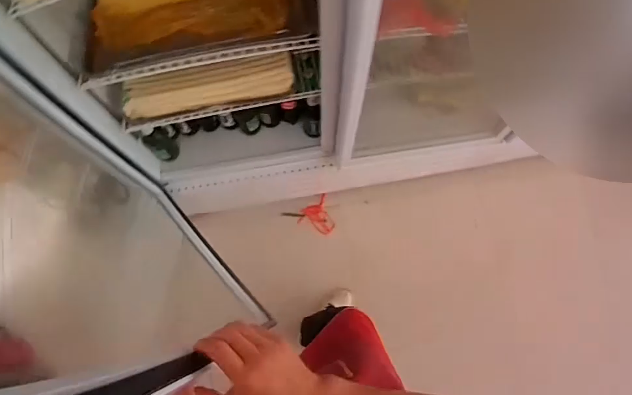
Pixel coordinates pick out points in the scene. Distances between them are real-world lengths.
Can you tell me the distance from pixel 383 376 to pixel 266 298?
41.77 inches

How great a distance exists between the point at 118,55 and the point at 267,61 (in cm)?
34.7

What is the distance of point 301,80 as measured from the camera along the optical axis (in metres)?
1.019

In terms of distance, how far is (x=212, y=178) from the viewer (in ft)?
4.119

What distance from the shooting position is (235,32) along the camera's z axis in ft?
2.371

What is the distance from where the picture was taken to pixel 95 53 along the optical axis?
28.22 inches

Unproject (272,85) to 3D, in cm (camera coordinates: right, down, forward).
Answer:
(-9.9, -26.3, 90.6)

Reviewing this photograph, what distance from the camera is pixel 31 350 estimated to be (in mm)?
1338

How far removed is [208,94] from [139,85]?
17.0 cm

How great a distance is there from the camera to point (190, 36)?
727mm

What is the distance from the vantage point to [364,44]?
2.124 ft

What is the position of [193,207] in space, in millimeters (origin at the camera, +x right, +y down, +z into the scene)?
(-402, 33, 1273)

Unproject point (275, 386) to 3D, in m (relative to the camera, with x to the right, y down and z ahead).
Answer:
(-0.037, 0.187, 0.362)

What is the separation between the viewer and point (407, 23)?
28.57 inches

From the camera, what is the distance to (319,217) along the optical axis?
1522 millimetres
